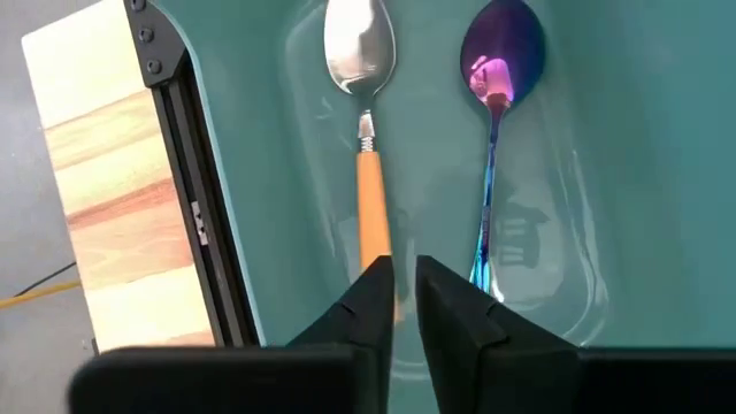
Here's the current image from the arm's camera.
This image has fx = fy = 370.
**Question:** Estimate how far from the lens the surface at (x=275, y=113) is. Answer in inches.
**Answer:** 8.4

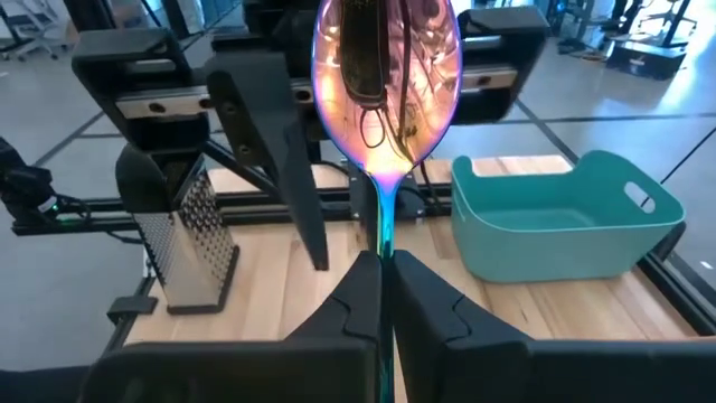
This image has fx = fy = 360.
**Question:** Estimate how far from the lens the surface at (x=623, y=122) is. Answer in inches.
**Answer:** 105.2

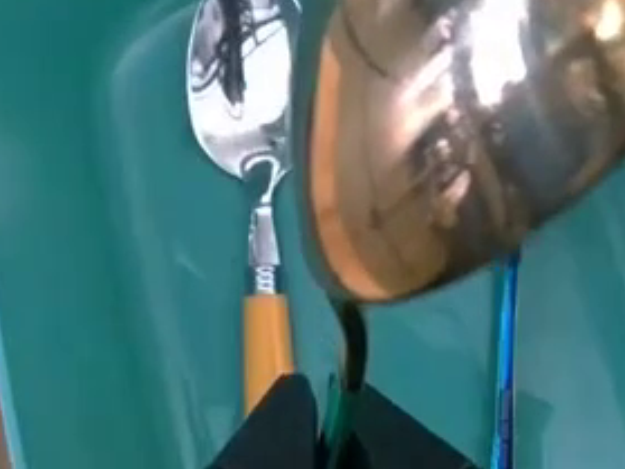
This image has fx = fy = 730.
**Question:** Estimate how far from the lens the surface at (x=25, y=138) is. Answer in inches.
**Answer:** 7.2

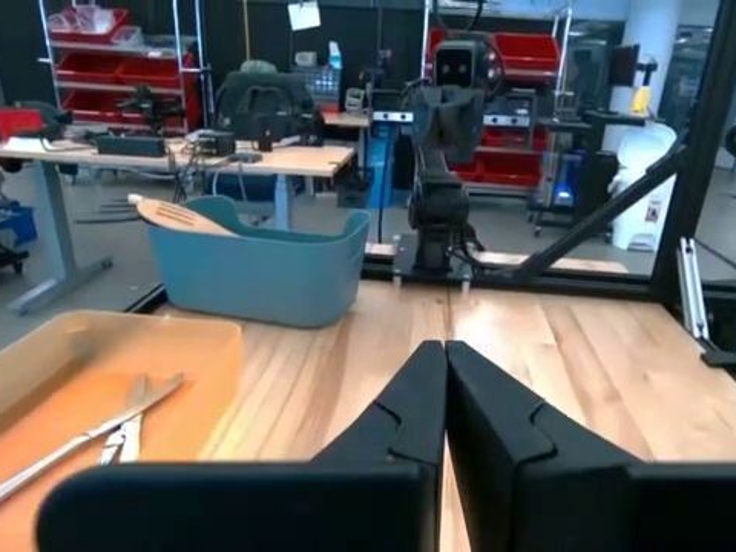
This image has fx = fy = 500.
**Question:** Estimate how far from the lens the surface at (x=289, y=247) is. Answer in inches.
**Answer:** 23.0

